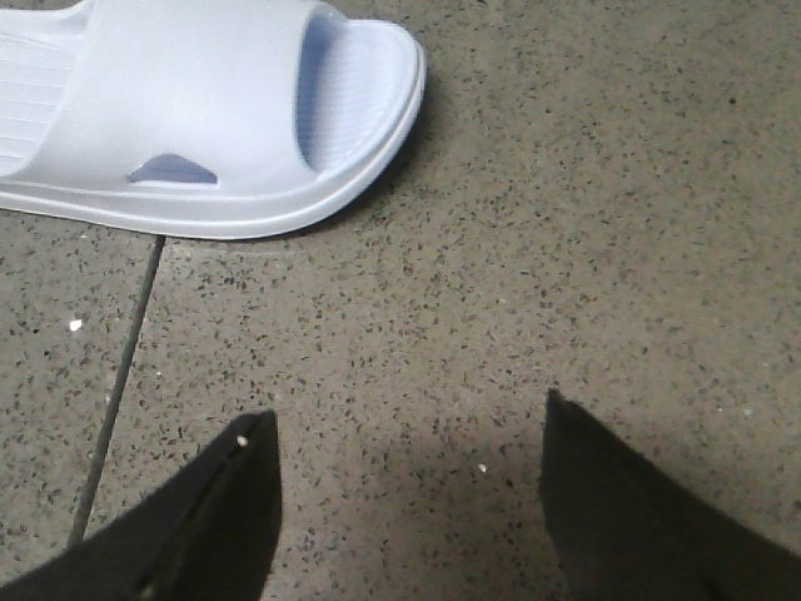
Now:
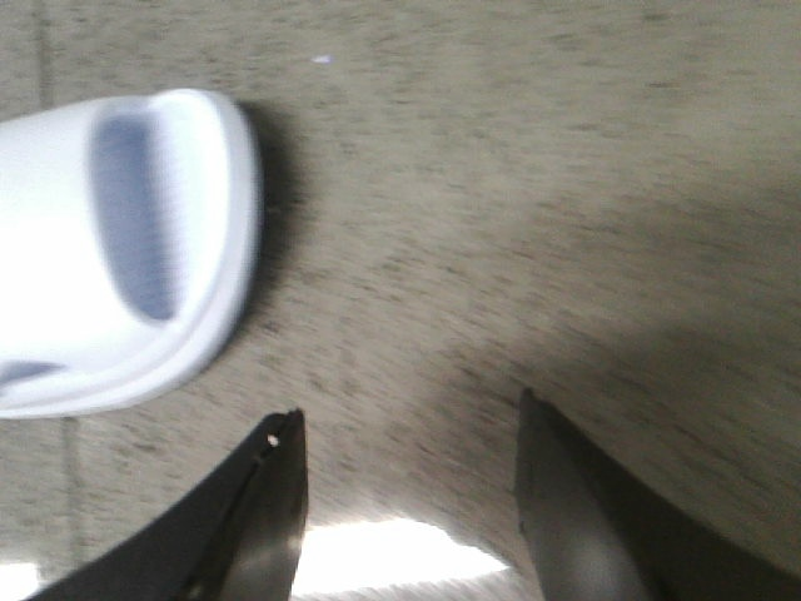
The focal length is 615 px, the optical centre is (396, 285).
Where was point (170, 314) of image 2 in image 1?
[320, 169]
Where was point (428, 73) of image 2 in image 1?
[557, 84]
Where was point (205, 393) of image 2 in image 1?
[308, 253]
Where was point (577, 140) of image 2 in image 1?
[663, 161]
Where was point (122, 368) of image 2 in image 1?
[261, 196]
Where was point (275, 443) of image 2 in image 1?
on the gripper
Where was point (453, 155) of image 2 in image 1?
[564, 143]
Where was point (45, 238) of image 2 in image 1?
[251, 69]
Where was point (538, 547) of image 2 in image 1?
on the gripper
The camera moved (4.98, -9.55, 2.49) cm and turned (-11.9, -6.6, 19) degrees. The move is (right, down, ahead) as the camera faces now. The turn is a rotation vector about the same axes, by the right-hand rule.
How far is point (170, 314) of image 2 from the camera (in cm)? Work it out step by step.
Match in image 1: (320, 169)
Lens distortion: small
Without the rotation = (320, 169) rotated by (11.9, 6.6, -19) degrees = (331, 55)
Shift in y = 55 − 314 = -259 px
Pixels from centre = 55 − 285 = -230 px
Depth = (focal length × move down − pixels from centre × move ahead) ÷ shift = (615 × (-9.55) − (-230) × 2.49) ÷ (-259) = (-5873.25 − (-572.7)) ÷ (-259) = -5300.55 ÷ (-259) = 20.5 cm
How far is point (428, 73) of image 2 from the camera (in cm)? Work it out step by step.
Match in image 1: (557, 84)
Lens distortion: small
Without the rotation = (557, 84) rotated by (11.9, 6.6, -19) degrees = (547, -140)
Shift in y = -140 − 73 = -213 px
Pixels from centre = -140 − 285 = -425 px
Depth = (focal length × move down − pixels from centre × move ahead) ÷ shift = (615 × (-9.55) − (-425) × 2.49) ÷ (-213) = (-5873.25 − (-1058.25)) ÷ (-213) = -4815 ÷ (-213) = 22.6 cm
